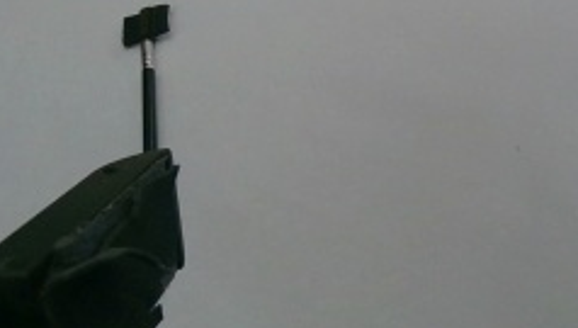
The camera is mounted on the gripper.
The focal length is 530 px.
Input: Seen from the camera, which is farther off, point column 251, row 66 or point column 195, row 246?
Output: point column 251, row 66
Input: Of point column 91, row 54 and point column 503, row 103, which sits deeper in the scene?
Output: point column 91, row 54
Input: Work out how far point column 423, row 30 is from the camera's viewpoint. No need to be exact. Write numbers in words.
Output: two hundred fifty-one millimetres
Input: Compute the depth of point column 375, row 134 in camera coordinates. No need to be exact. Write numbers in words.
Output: two hundred twenty-three millimetres
